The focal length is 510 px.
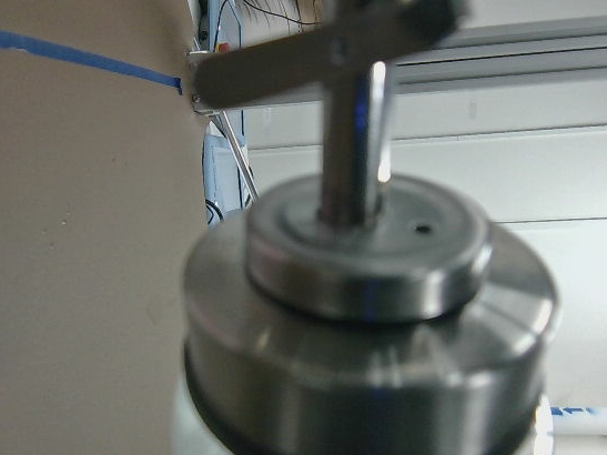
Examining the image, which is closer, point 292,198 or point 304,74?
point 304,74

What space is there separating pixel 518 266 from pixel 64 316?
0.918 ft

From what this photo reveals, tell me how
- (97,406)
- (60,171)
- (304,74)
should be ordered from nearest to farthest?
(304,74) → (60,171) → (97,406)

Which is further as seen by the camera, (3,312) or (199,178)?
(199,178)

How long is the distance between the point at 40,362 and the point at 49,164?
12.1 centimetres

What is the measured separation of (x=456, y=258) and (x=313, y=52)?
6.4 cm

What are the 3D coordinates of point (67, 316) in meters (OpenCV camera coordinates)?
(-0.154, 0.058, 0.329)

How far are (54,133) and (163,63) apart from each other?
0.700 feet

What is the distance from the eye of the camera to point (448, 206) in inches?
6.32

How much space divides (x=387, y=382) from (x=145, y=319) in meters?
0.364

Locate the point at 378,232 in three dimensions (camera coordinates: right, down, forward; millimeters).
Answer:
(21, 1, 145)

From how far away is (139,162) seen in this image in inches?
17.66

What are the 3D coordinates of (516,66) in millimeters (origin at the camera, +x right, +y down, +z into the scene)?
(216, -164, 531)

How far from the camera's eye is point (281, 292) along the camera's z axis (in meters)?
0.137

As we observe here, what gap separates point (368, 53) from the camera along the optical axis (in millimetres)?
121

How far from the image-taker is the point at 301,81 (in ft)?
0.413

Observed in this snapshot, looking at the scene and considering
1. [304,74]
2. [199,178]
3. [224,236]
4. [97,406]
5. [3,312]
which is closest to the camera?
[304,74]

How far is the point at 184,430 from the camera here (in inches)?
7.54

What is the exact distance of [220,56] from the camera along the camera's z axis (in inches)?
5.04

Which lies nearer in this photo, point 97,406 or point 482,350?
point 482,350

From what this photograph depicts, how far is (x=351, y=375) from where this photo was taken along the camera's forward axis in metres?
0.122

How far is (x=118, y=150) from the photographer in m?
0.410

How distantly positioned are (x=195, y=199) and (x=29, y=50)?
0.974 feet
